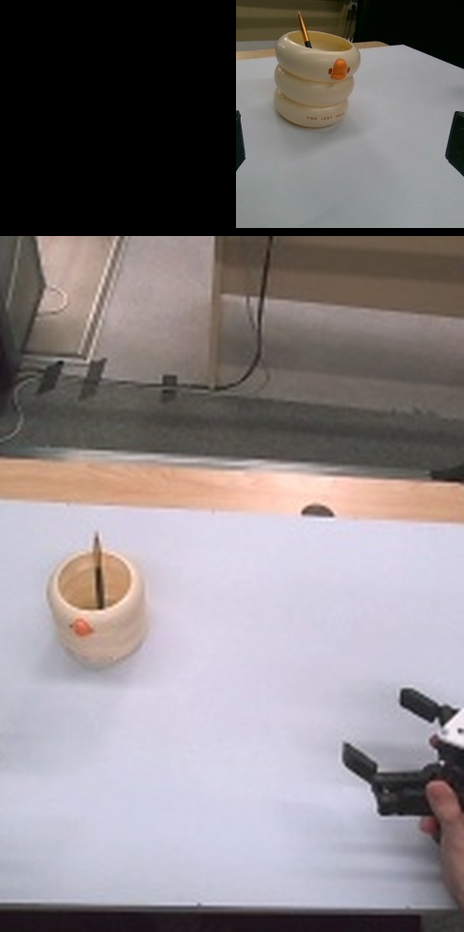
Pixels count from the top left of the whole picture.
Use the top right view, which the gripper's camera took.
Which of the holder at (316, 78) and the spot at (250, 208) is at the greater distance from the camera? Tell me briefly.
The holder at (316, 78) is further.
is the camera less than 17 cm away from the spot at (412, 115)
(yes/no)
no
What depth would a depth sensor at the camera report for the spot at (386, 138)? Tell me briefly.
27.9 cm, roughly.
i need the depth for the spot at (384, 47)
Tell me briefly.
Around 65.3 cm.
